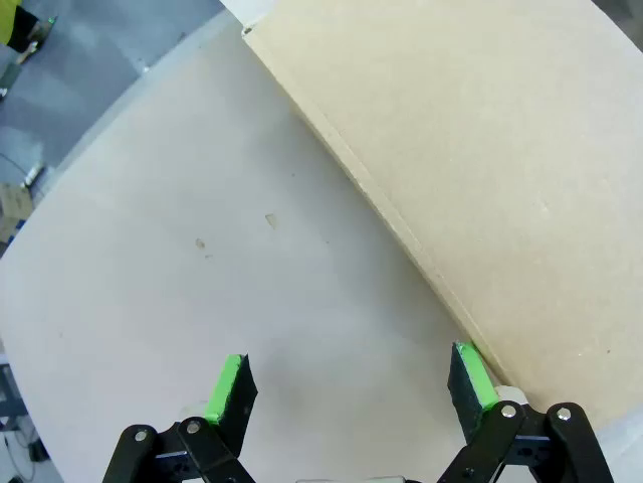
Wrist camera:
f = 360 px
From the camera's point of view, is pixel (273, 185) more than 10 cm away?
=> Yes
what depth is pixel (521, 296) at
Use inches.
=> Approx. 4.8 in
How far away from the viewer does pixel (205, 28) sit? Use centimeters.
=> Approx. 135.8 cm
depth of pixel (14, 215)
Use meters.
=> Approx. 1.189 m
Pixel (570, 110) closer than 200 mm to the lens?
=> Yes
